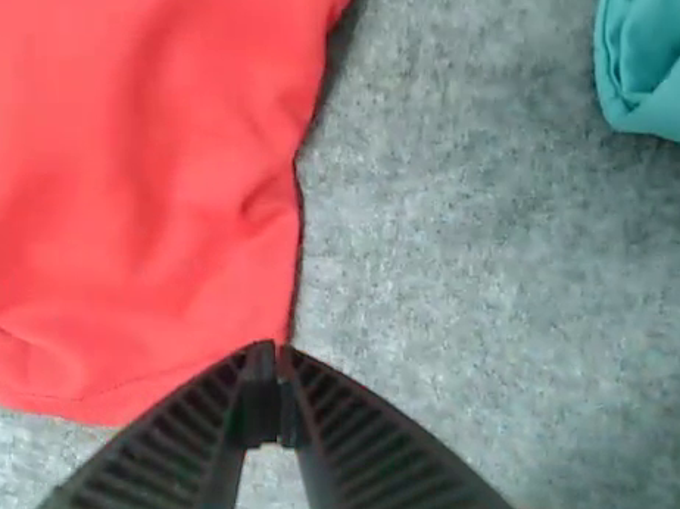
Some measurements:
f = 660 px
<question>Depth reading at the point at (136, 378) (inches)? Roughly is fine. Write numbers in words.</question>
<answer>Ten inches</answer>
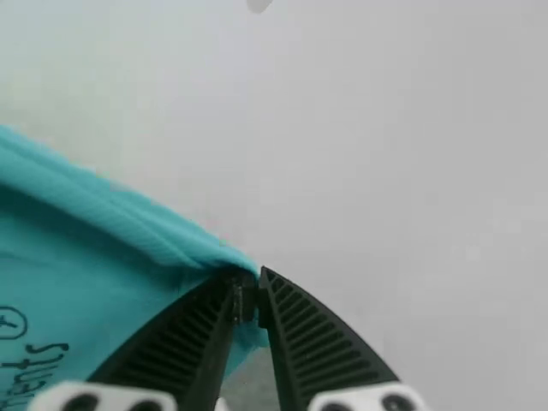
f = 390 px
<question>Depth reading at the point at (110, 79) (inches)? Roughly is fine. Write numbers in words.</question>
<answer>Eighteen inches</answer>
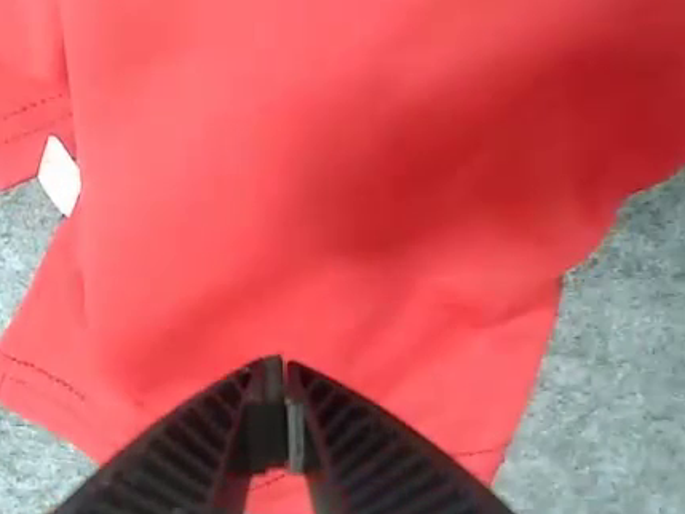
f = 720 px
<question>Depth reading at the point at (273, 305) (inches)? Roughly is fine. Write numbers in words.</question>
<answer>Seven inches</answer>
